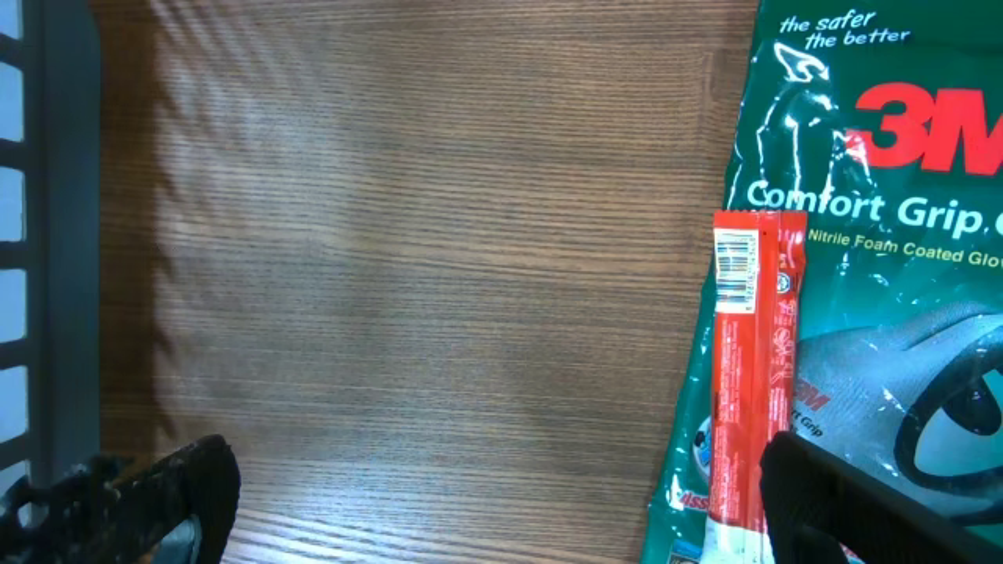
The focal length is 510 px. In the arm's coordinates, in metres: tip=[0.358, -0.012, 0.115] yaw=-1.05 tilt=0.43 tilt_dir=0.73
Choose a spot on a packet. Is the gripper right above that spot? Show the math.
Packet: at (869, 138)
Going straight down, the gripper lands at: (528, 352)
Offset right in the image: about 0.123 m
Offset up in the image: about 0.084 m
Image right, in the arm's axes = (cos(yaw), sin(yaw)) = (cos(-1.05), sin(-1.05)) = (0.498, -0.867)
Image up, in the arm's axes = (-sin(yaw), cos(yaw)) = (0.867, 0.498)
Move = offset right * image right + offset up * image up = 0.123 * (0.498, -0.867) + 0.084 * (0.867, 0.498) = (0.134, -0.065) m
Target = tip + move = (0.358, -0.012) + (0.134, -0.065) = (0.492, -0.077) m
Distance to move = sqrt(0.134^2 + (-0.065)^2) = 0.149 m
Lined up (within 0.02 m)? 0.149 >= 0.02, so no
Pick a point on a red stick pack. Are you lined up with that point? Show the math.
Red stick pack: at (757, 235)
Going straight down, the gripper lands at: (528, 352)
Offset right in the image: about 0.088 m
Offset up in the image: about 0.050 m
Image right, in the arm's axes = (cos(yaw), sin(yaw)) = (cos(-1.05), sin(-1.05)) = (0.498, -0.867)
Image up, in the arm's axes = (-sin(yaw), cos(yaw)) = (0.867, 0.498)
Move = offset right * image right + offset up * image up = 0.088 * (0.498, -0.867) + 0.050 * (0.867, 0.498) = (0.087, -0.051) m
Target = tip + move = (0.358, -0.012) + (0.087, -0.051) = (0.445, -0.063) m
Distance to move = sqrt(0.087^2 + (-0.051)^2) = 0.101 m
Lined up (within 0.02 m)? 0.101 >= 0.02, so no
